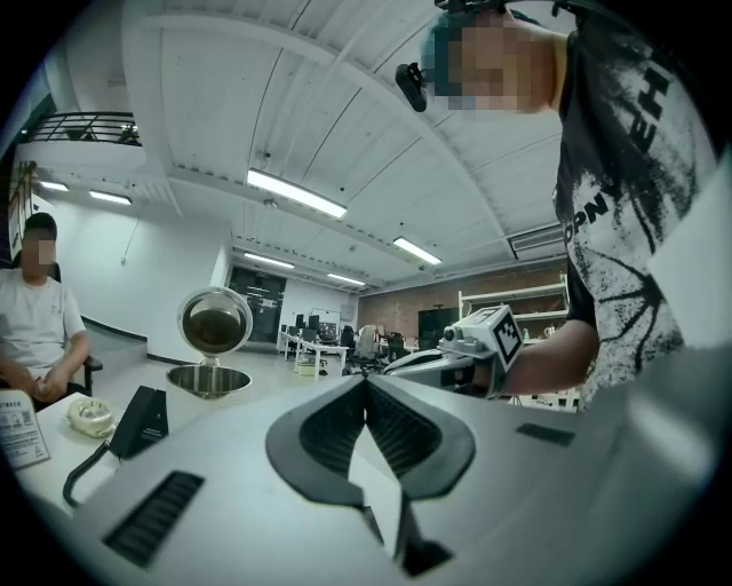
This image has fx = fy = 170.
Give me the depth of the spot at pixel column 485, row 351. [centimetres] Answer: About 18.3 cm
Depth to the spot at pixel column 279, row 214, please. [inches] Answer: About 107.2 in
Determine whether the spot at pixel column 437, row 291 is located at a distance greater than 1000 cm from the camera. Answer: Nope
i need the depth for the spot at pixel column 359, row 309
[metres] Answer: About 5.852 m
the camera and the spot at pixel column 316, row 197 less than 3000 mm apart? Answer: Yep
